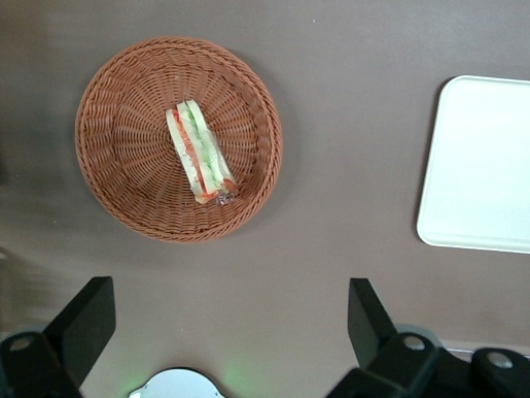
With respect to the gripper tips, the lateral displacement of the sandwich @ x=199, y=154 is 7.0 cm to the left.
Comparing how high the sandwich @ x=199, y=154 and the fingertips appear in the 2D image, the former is higher.
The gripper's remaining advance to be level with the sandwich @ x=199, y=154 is 36.1 cm.
